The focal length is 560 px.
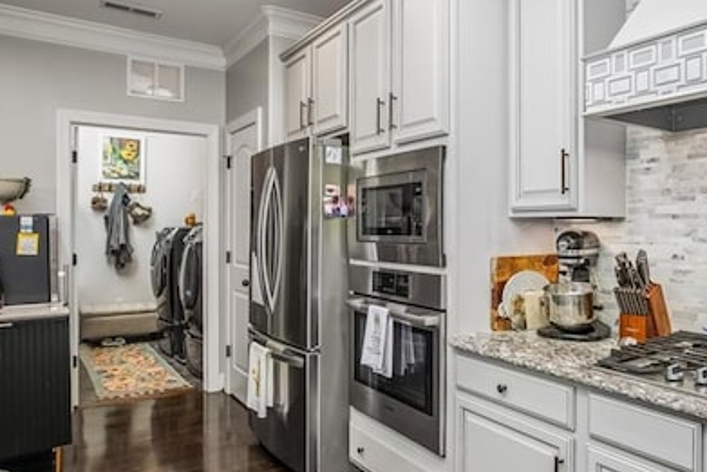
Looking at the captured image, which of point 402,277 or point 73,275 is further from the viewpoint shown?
point 73,275

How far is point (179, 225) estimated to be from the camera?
724 cm

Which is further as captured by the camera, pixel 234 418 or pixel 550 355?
pixel 234 418

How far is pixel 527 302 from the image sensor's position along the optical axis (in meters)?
2.32

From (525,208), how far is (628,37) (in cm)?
78

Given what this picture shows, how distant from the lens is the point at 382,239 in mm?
2619

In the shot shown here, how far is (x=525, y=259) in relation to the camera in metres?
2.41

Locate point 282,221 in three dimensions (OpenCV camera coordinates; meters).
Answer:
(-0.37, -0.08, 3.09)

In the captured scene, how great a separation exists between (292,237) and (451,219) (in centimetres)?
106

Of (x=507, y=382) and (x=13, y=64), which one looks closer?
(x=507, y=382)

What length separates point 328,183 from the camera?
2907 mm

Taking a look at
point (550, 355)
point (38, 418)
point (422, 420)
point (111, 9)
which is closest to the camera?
point (550, 355)

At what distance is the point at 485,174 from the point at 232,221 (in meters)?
2.77

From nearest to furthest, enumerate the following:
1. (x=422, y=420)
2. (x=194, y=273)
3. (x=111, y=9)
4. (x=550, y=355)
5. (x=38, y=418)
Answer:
(x=550, y=355)
(x=422, y=420)
(x=38, y=418)
(x=111, y=9)
(x=194, y=273)

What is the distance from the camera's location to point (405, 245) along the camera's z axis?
2453mm

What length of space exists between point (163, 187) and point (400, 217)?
5.27 meters

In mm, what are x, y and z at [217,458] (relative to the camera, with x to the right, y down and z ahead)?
(-768, 1289, 3327)

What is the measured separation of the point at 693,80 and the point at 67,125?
4.07 metres

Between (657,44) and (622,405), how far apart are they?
113 centimetres

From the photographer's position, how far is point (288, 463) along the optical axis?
305 centimetres

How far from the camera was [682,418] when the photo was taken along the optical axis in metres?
1.39

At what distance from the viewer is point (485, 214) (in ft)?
7.59

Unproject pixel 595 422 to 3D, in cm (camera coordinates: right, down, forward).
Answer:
(75, 57, 164)
